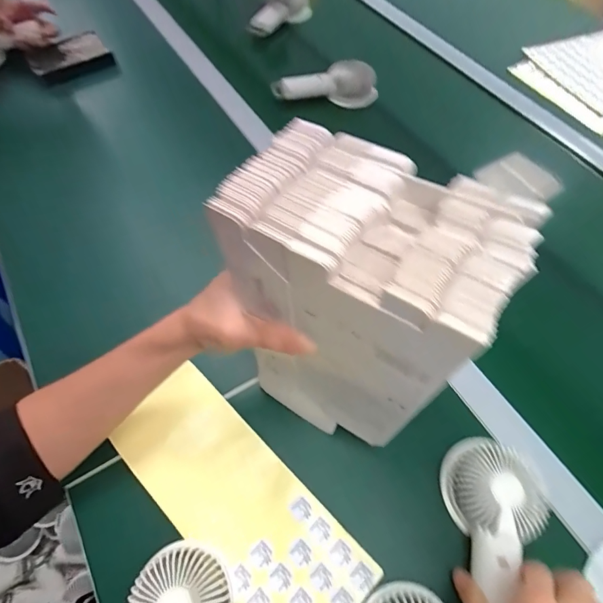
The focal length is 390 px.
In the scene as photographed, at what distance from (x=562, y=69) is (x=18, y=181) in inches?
43.12

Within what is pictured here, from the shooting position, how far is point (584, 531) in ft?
1.219

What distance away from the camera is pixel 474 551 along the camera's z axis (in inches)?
13.81

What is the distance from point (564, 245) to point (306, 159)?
1.046 metres

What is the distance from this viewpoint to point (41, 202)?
0.914 meters

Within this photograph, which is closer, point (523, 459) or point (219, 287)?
point (219, 287)

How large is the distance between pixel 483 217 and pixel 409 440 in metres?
0.283

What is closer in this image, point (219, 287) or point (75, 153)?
point (219, 287)

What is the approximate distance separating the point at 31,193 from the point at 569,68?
1.118 metres

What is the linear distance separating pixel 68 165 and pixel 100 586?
85.7 centimetres

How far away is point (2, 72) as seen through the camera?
0.754 metres

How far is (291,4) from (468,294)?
2.929 ft

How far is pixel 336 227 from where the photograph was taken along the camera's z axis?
0.184 metres

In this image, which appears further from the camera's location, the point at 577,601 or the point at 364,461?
the point at 364,461

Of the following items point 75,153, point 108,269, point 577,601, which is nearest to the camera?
point 577,601

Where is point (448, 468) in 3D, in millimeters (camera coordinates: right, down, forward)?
(146, 167, 391)

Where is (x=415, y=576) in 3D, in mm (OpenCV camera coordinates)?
(103, 249, 355)

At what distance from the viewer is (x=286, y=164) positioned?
0.204 m

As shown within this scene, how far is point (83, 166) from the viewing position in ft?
3.001

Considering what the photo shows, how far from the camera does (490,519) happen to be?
348 mm

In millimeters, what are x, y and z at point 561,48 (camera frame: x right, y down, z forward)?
(493, -479, 745)

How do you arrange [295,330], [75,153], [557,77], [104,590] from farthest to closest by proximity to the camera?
[75,153]
[557,77]
[104,590]
[295,330]

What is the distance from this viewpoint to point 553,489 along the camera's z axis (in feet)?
1.225
